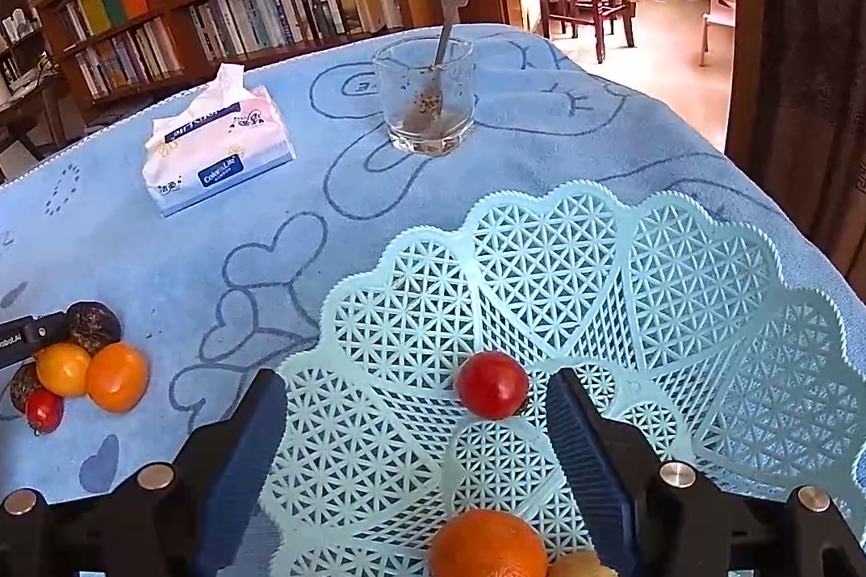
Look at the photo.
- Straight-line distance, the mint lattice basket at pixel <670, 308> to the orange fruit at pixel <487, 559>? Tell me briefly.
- I'd say 130 mm.
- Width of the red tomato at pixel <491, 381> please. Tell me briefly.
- roughly 29 mm
